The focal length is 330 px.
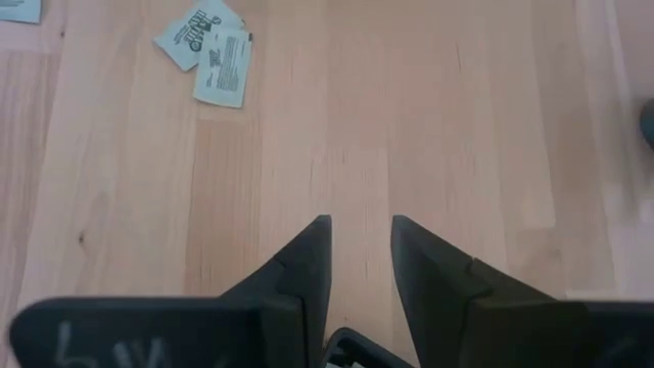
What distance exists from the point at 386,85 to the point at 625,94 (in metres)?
0.233

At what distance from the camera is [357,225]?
0.791ft

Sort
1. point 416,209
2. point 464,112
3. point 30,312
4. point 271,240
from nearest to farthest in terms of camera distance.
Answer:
point 30,312 < point 271,240 < point 416,209 < point 464,112

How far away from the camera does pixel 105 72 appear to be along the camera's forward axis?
0.231 m

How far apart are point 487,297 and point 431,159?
210 millimetres

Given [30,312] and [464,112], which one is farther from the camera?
[464,112]

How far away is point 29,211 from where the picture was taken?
20.7 centimetres

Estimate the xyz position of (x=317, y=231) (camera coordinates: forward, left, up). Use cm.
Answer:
(9.6, 0.2, -1.4)

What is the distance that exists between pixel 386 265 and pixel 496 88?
179 mm

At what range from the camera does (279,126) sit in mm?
245

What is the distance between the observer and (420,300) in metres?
0.081

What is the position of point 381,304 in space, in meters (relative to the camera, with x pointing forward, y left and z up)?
(0.234, -0.040, -0.085)

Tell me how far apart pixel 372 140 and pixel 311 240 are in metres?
0.178

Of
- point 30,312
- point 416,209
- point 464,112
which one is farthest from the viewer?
point 464,112

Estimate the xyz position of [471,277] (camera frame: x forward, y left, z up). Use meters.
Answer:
(0.068, -0.030, -0.020)

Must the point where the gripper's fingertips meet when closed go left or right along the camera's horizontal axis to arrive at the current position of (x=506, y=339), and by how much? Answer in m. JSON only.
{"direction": "right", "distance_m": 0.017}

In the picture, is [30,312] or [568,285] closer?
[30,312]

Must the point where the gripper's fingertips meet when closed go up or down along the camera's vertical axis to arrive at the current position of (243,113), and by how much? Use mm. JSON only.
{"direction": "up", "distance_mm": 69}

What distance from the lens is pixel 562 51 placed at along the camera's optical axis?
0.302m

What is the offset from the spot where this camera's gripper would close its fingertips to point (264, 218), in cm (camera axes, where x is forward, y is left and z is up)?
(12.2, 5.3, -0.6)

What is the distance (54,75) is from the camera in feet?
0.737

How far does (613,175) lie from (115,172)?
0.397 meters

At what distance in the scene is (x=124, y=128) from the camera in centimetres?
22.6

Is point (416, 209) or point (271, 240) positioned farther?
point (416, 209)

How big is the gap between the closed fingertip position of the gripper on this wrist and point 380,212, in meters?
0.140

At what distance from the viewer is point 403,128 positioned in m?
0.261

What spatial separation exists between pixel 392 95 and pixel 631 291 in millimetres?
253
